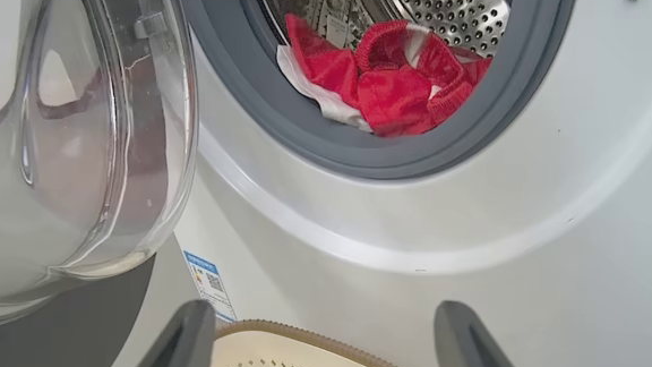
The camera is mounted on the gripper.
Which lies at the greater depth: the point at <618, 59> or the point at <250, 19>? Answer in JSON.
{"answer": "point at <250, 19>"}
Out of the point at <33, 146> and the point at <273, 70>, which one is the farther away? Answer in JSON.
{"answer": "point at <273, 70>"}
The point at <32, 261> — depth in cm? No need to be exact. Answer in JSON.
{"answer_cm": 26}
Tell me the distance from the viewpoint to the point at <642, 211>. [cm] No need to be exact. Answer in JSON.
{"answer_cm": 30}
